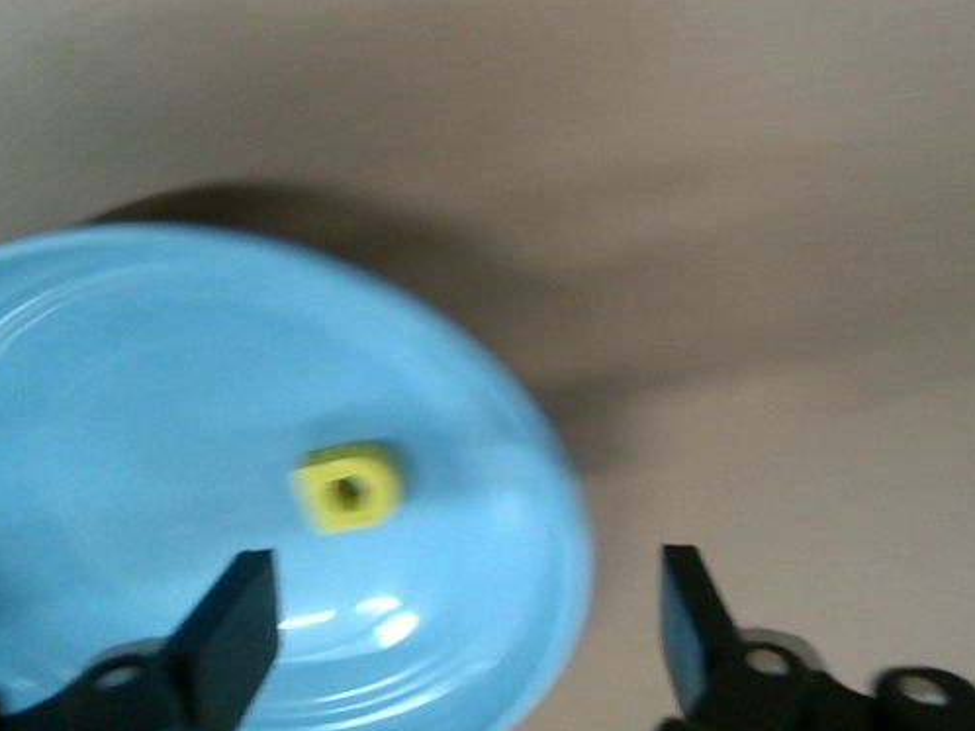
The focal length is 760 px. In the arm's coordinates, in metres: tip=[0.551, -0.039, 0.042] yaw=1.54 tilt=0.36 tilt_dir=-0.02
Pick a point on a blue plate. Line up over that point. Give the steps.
Blue plate: pixel (496, 453)
Where the gripper would land: (478, 450)
Offset right in the image ≈ 0.004 m
Offset up in the image ≈ -0.001 m
Image right, in the arm's axes = (cos(yaw), sin(yaw)) = (cos(1.54), sin(1.54)) = (0.031, 1.000)
Image up, in the arm's axes = (-sin(yaw), cos(yaw)) = (-1.000, 0.031)
Move = offset right × image right + offset up × image up = 0.004 × (0.031, 1.000) + (-0.001) × (-1.000, 0.031) = (0.001, 0.004) m
Target = tip + move = (0.551, -0.039) + (0.001, 0.004) = (0.552, -0.035) m
Length of the move = √(0.001² + 0.004²) = 0.004 m
Lined up already (within 0.02 m)? 0.004 < 0.02, so yes
